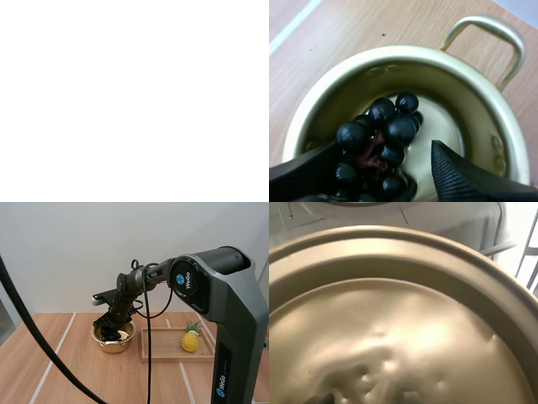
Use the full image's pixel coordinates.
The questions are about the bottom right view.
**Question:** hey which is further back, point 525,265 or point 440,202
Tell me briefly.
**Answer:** Point 525,265, by depth.

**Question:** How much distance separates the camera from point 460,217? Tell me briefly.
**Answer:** The camera is 1.99 m from point 460,217.

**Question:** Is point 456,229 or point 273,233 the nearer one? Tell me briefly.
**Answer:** Point 456,229 is in front.

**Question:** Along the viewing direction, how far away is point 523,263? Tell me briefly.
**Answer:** Roughly 2.46 m from the viewpoint.

